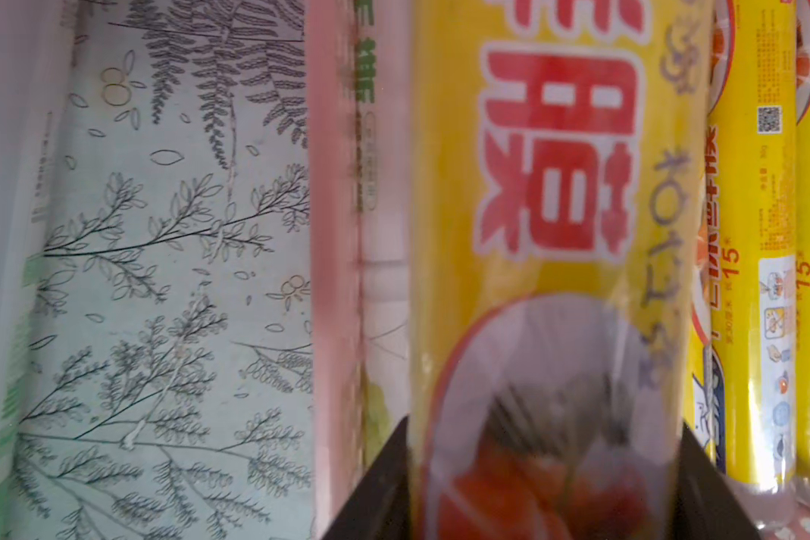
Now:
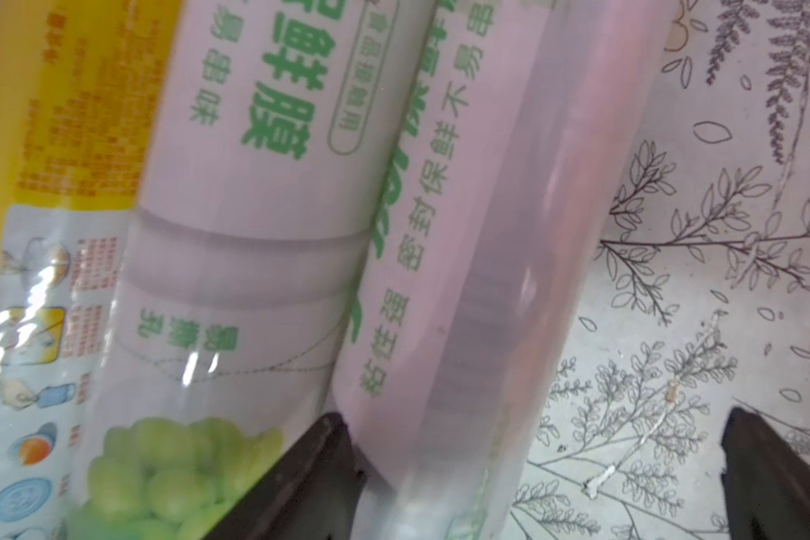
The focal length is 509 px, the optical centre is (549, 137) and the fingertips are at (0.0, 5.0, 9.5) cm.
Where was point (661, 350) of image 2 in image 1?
[163, 322]
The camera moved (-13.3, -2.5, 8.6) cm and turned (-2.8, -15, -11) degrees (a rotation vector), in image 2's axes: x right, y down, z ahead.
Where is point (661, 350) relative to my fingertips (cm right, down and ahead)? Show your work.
Same point in image 1: (163, 322)
Lens distortion: small
With the camera's turn undone = (163, 322) rotated by (2.8, 15, 11) degrees = (324, 217)
Shift in x = 324 - 661 = -337 px
Pixels from centre = 324 - 549 = -225 px
Depth = (focal length × move right - pixels from centre × move ahead) / shift = (509 × (-13.3) - (-225) × 8.6) / (-337) = (-6769.7 - (-1935)) / (-337) = -4834.7 / (-337) = 14.3 cm
Right of the camera ≈ 3.1 cm
Down from the camera ≈ 5.6 cm
Offset = (right, down, depth) - fingertips = (3.1, 5.6, 14.3) - (0.0, 5.0, 9.5) = (3.1, 0.6, 4.8) cm
Is that point where the fingertips would close? no
